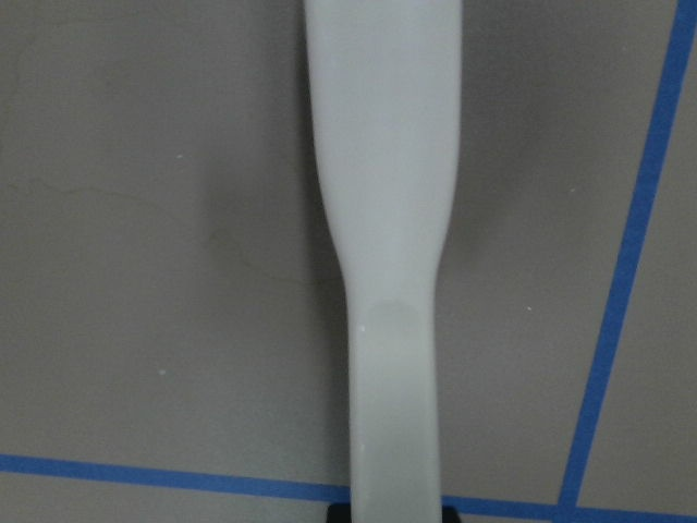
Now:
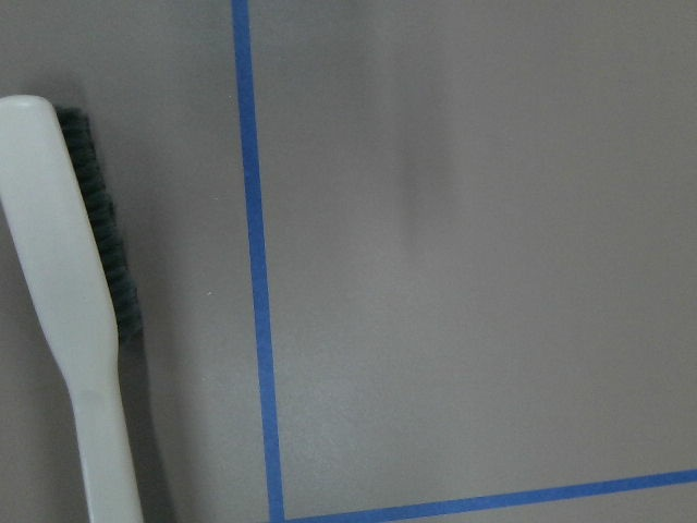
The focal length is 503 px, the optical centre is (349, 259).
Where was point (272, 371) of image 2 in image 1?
[624, 314]
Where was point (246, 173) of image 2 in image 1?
[678, 16]
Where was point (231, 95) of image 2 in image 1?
out of view
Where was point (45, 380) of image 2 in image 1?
[324, 271]
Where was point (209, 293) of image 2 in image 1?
[572, 191]
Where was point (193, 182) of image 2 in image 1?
[597, 17]
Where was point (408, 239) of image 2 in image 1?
out of view
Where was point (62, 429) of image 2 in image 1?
[332, 340]
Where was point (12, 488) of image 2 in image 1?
[253, 401]
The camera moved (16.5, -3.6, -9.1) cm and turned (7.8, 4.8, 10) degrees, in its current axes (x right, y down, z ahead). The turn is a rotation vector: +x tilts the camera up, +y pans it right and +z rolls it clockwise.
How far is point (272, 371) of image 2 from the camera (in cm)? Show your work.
In image 1: (624, 314)
Lens distortion: small
Corrected for the turn = (624, 314) rotated by (-7.8, -4.8, -10) degrees = (587, 336)
Parallax in x = 587 - 272 = 315 px
Pixels from centre = 587 - 349 = 238 px
Depth = (focal length × move right - pixels from centre × move ahead) / parallax = (503 × 16.5 - 238 × (-9.1)) / 315 = (8299.5 - (-2165.8)) / 315 = 10465.3 / 315 = 33.2 cm
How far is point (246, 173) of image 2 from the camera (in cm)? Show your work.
In image 1: (678, 16)
Lens distortion: small
Corrected for the turn = (678, 16) rotated by (-7.8, -4.8, -10) degrees = (568, 60)
Parallax in x = 568 - 246 = 322 px
Pixels from centre = 568 - 349 = 219 px
Depth = (focal length × move right - pixels from centre × move ahead) / parallax = (503 × 16.5 - 219 × (-9.1)) / 322 = (8299.5 - (-1992.9)) / 322 = 10292.4 / 322 = 32.0 cm
